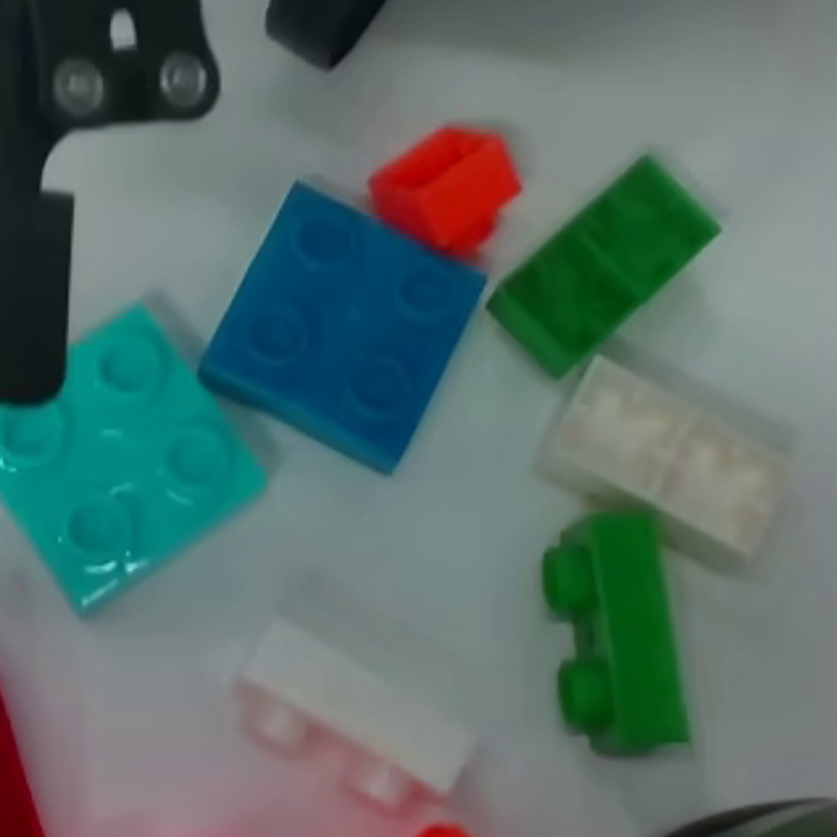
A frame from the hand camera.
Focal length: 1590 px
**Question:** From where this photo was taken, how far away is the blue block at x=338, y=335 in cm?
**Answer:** 22.2cm

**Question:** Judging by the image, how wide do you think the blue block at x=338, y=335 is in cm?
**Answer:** 3.0cm

